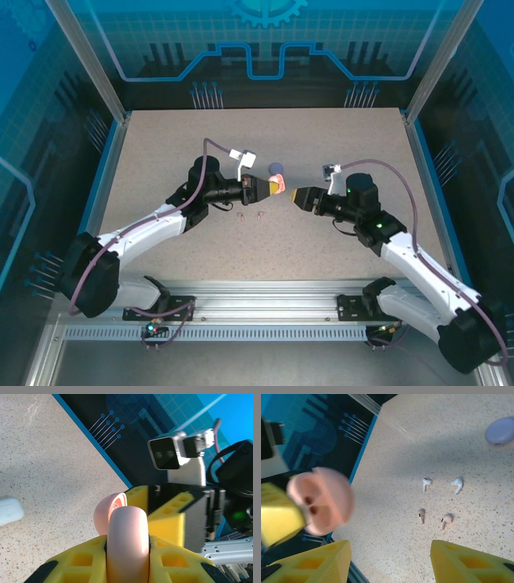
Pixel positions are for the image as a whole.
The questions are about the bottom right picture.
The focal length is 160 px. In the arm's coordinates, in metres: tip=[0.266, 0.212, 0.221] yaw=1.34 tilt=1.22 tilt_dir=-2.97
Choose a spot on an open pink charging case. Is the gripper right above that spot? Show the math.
Open pink charging case: at (320, 500)
Where the gripper would land: (503, 571)
Error right in the picture ≈ -0.036 m
Error up in the picture ≈ 0.034 m
Picture right, in the arm's axes = (cos(yaw), sin(yaw)) = (cos(1.34), sin(1.34)) = (0.229, 0.973)
Picture up, in the arm's axes = (-sin(yaw), cos(yaw)) = (-0.973, 0.229)
Move = error right × picture right + error up × picture up = -0.036 × (0.229, 0.973) + 0.034 × (-0.973, 0.229) = (-0.041, -0.027) m
New position = tip + move = (0.266, 0.212) + (-0.041, -0.027) = (0.225, 0.185) m
Distance to move = √((-0.041)² + (-0.027)²) = 0.049 m
Lined up (within 0.02 m)? 0.049 ≥ 0.02, so no
